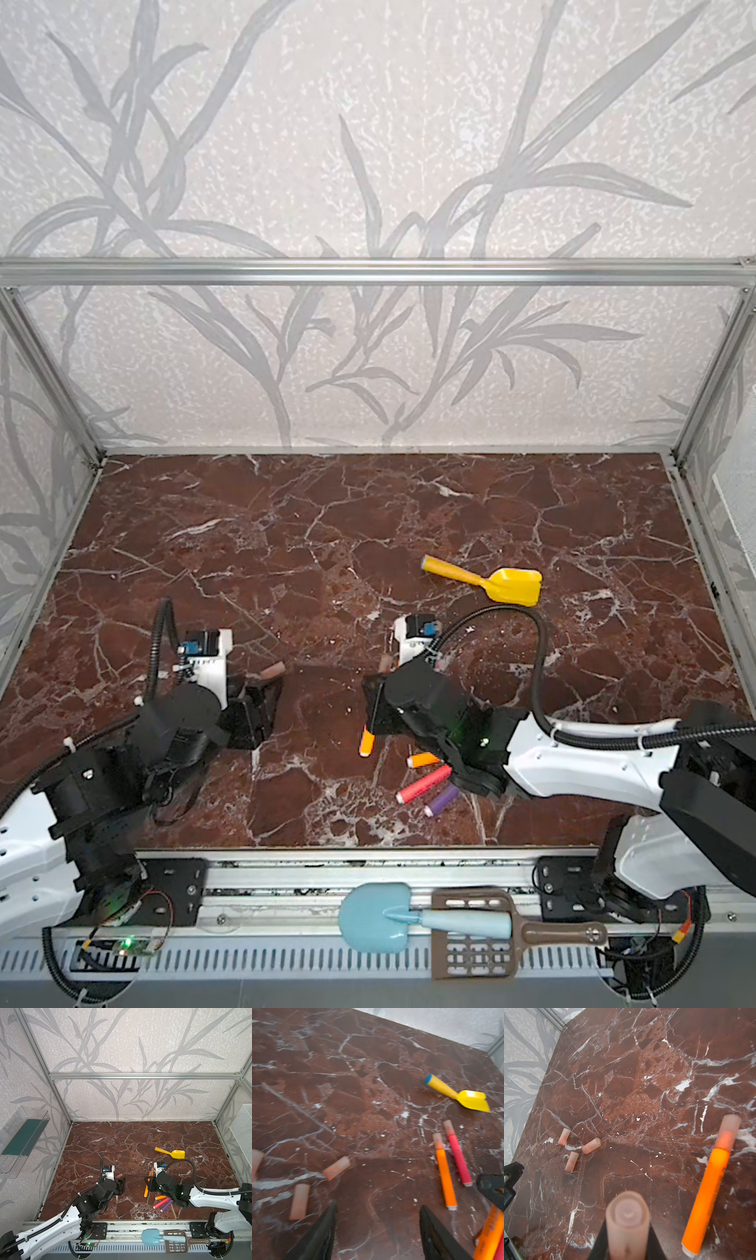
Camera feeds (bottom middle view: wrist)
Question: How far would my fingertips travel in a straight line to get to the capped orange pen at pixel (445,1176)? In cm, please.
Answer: roughly 20.1 cm

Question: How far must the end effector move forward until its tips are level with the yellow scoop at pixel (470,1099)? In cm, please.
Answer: roughly 33.8 cm

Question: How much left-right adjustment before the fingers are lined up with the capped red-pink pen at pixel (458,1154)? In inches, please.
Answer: right: 6.6 in

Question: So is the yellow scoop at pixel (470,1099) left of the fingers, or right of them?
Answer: right

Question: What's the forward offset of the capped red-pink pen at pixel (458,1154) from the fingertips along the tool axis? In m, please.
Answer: roughly 0.176 m

